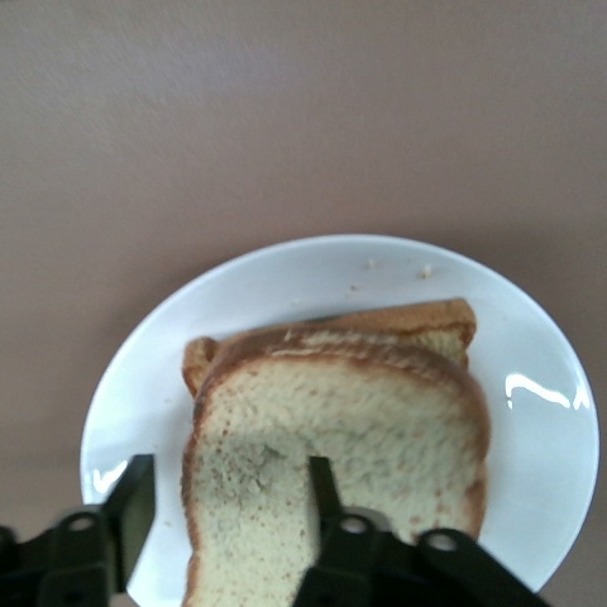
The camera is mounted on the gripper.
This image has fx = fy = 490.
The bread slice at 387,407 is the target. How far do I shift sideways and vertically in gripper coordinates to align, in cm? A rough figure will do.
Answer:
right by 6 / up by 2
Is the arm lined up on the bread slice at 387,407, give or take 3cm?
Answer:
No.
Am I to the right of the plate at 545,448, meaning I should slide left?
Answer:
No.
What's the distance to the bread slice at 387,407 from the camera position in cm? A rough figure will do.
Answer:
18
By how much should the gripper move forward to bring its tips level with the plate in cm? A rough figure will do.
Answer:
5
